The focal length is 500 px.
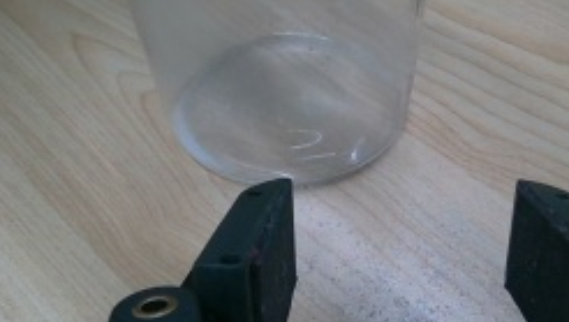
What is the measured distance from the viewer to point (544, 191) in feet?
0.291

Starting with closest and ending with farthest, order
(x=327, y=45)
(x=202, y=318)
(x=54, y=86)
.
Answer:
(x=202, y=318)
(x=327, y=45)
(x=54, y=86)

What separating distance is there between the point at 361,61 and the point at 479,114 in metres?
0.065

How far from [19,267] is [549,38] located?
197mm

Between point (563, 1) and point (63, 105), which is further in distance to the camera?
point (563, 1)

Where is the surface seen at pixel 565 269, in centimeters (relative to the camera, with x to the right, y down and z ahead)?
(4.5, 1.7, 7.4)

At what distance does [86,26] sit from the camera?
0.211 metres

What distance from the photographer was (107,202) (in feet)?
0.492

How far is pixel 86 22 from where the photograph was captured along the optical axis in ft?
0.700

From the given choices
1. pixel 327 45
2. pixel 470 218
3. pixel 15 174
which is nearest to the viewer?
pixel 327 45

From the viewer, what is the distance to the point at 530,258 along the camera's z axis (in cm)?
8.6

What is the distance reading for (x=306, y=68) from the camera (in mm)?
118

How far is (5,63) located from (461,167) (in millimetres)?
162

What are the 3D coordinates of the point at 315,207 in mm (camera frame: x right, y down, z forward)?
(9, 13, 143)

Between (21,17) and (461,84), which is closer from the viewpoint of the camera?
(461,84)

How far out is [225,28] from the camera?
0.112m

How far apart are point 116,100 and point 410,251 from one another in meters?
0.111

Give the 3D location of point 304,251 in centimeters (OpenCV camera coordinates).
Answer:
(0.6, 2.4, 13.3)

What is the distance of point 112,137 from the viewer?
0.168 m

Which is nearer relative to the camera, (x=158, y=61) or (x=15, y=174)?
(x=158, y=61)

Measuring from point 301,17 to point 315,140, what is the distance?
3.6cm

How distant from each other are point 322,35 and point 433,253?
0.063m

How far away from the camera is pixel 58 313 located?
0.127 meters
